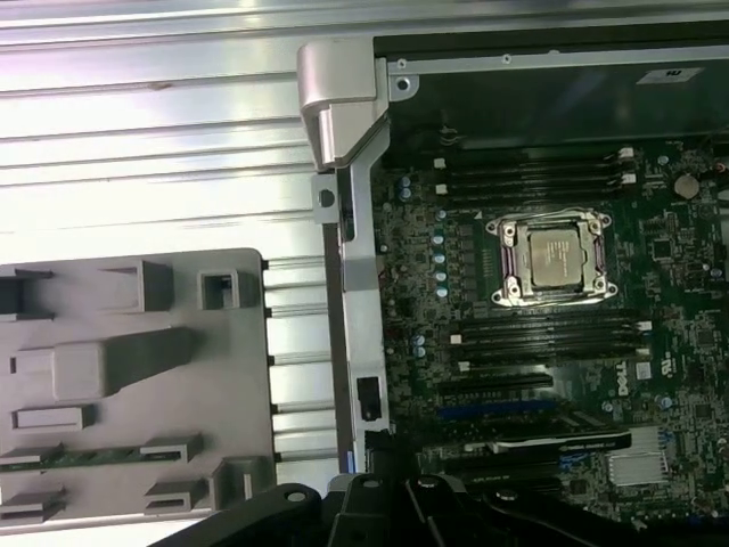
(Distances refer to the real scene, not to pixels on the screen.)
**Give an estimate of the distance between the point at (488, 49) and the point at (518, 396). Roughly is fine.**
25 centimeters

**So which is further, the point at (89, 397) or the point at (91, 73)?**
the point at (91, 73)

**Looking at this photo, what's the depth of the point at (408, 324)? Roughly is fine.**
36 centimeters

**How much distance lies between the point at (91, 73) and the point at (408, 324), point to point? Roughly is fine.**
34 centimeters

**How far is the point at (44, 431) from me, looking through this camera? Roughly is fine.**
35 centimeters

